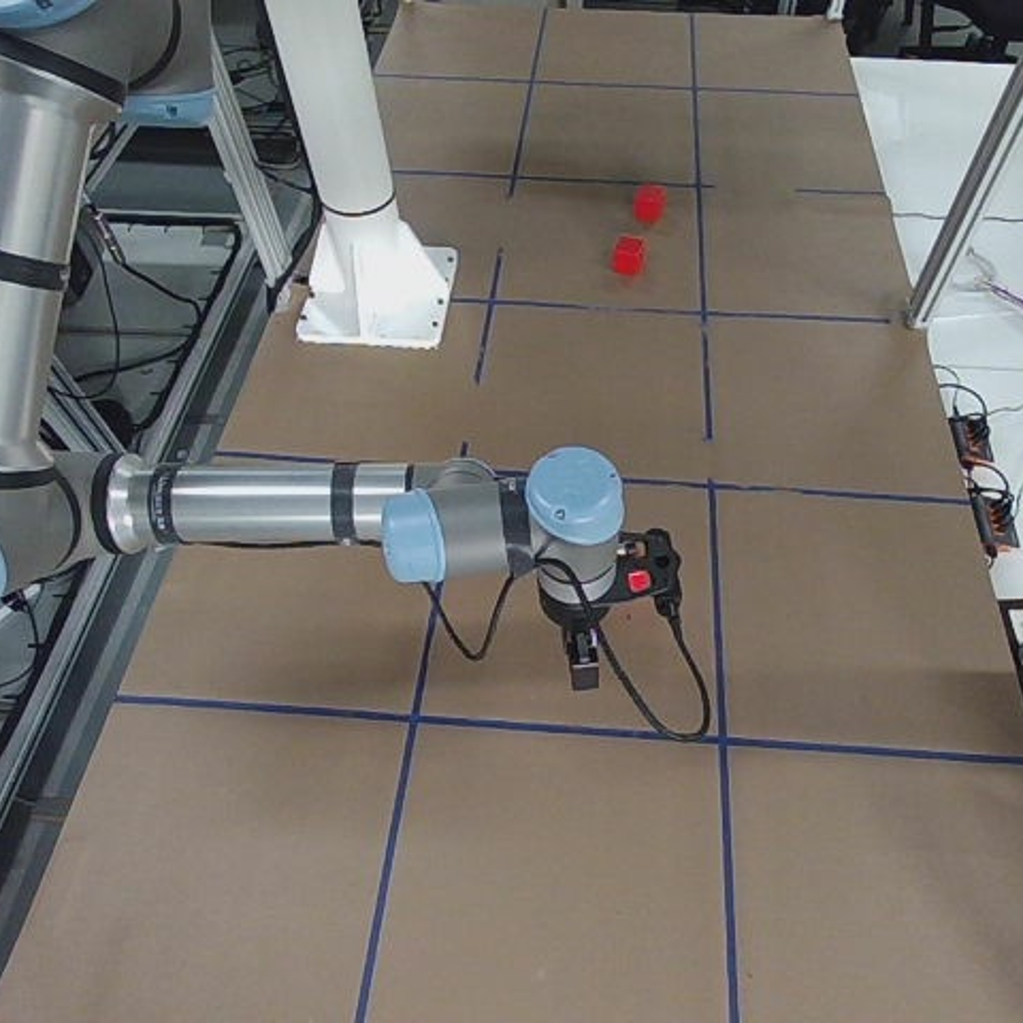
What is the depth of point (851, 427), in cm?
131.1
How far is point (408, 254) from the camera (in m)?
1.393
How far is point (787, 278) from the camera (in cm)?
152.6
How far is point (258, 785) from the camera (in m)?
0.978
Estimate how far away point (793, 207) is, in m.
1.654
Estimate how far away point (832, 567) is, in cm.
115.5
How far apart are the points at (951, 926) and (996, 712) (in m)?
0.278
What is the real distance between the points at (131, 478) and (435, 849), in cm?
54.2
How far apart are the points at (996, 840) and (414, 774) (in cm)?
70.6
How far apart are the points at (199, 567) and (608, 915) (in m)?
0.739
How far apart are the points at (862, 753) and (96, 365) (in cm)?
240.1
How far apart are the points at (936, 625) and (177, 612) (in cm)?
106.8
